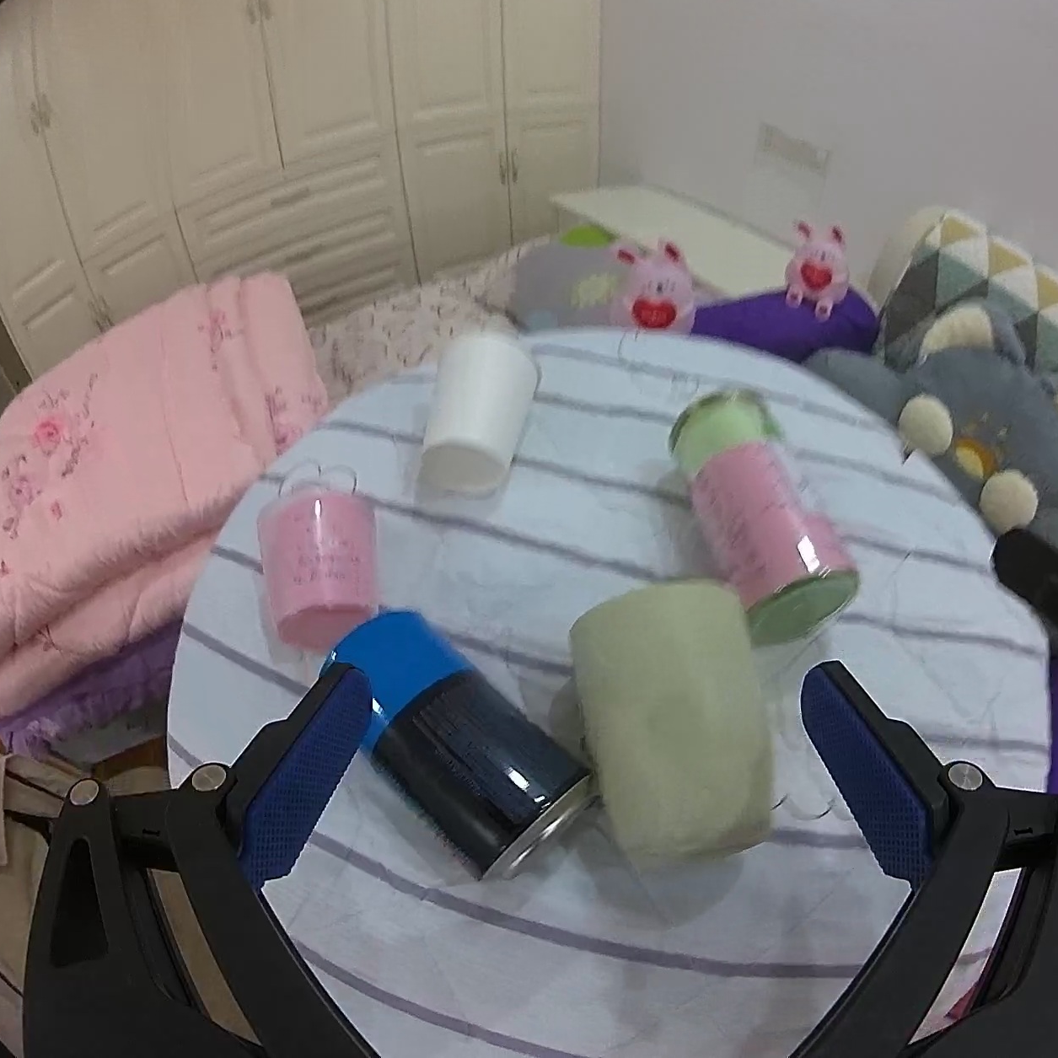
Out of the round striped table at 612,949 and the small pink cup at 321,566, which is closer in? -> the round striped table
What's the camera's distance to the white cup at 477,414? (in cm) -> 29.2cm
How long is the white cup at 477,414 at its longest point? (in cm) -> 10.9cm
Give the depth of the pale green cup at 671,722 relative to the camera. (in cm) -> 17.1cm
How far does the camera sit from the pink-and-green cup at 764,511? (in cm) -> 23.9cm
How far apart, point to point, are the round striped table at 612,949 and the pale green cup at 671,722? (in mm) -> 110mm
